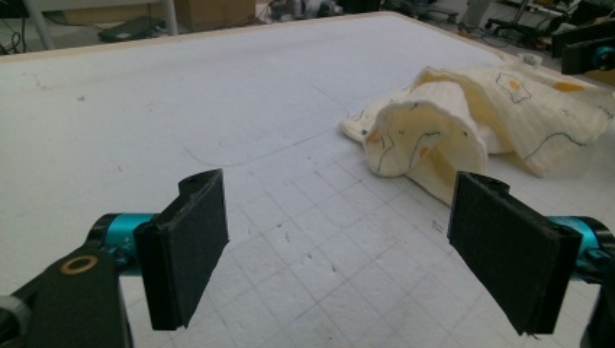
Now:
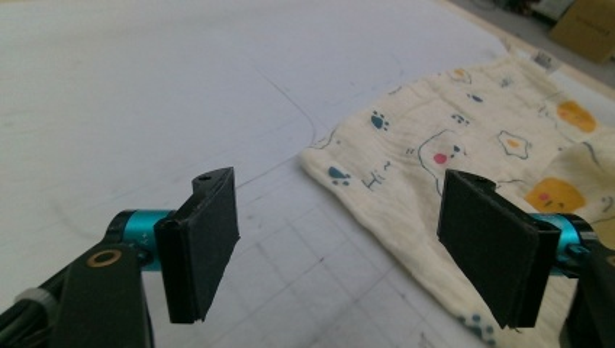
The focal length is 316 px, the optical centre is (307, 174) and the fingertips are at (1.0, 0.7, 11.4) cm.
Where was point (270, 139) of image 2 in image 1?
[317, 117]
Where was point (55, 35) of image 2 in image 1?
[164, 63]
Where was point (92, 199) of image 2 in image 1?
[207, 147]
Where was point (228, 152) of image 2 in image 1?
[290, 125]
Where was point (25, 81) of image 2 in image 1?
[153, 88]
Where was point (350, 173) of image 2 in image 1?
[376, 133]
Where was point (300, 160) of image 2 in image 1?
[341, 127]
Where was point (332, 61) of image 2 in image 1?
[357, 71]
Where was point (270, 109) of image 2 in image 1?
[315, 100]
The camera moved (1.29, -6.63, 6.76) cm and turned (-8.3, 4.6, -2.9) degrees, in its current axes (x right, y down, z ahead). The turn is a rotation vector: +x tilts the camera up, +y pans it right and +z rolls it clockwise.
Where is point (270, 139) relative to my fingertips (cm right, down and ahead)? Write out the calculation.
In image 1: (317, 117)
Lens distortion: small
Corrected for the turn = (317, 117) rotated by (8.3, -4.6, 2.9) degrees = (296, 68)
Disparity in y = 68 - 139 = -71 px
Pixels from centre = 68 - 174 = -106 px
Depth = (focal length * move down - pixels from centre * move ahead) / disparity = (316 * (-6.63) - (-106) * 6.76) / (-71) = (-2095.08 - (-716.56)) / (-71) = -1378.52 / (-71) = 19.4 cm
Right of the camera = (x - centre x) * depth / focal length = (270 - 307) * 19.4 / 316 = -2.3 cm
Down from the camera = (y - centre y) * depth / focal length = (139 - 174) * 19.4 / 316 = -2.1 cm
Offset = (right, down, depth) - fingertips = (-2.3, -2.1, 19.4) - (1.0, 0.7, 11.4) = (-3.3, -2.8, 8.0) cm
Would the fingertips close on that exact spot? no
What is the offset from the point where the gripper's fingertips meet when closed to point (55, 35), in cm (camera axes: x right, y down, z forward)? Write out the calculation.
In image 1: (164, 63)
Lens distortion: small
Corrected for the turn = (164, 63) rotated by (8.3, -4.6, 2.9) degrees = (129, -7)
Disparity in x = 129 - 55 = 74 px
Pixels from centre = 129 - 307 = -178 px
Depth = (focal length * move right - pixels from centre * move ahead) / disparity = (316 * 1.29 - (-178) * 6.76) / 74 = (407.64 - (-1203.28)) / 74 = 1610.92 / 74 = 21.8 cm
Right of the camera ≈ -17.6 cm
Down from the camera ≈ -9.7 cm
Offset = (right, down, depth) - fingertips = (-17.6, -9.7, 21.8) - (1.0, 0.7, 11.4) = (-18.6, -10.4, 10.4) cm
Would the fingertips close on that exact spot? no
